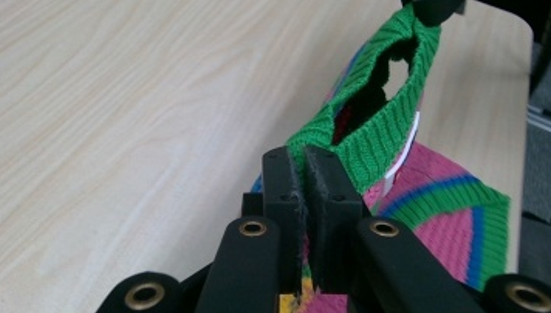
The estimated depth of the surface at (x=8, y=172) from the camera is 21 centimeters.
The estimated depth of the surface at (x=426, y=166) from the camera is 24 centimeters.
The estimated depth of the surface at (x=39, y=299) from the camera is 17 centimeters.
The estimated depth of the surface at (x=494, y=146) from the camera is 27 centimeters.
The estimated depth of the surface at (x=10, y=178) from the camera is 20 centimeters.
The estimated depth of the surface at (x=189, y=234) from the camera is 20 centimeters.
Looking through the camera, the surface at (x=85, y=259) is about 19 centimeters away.
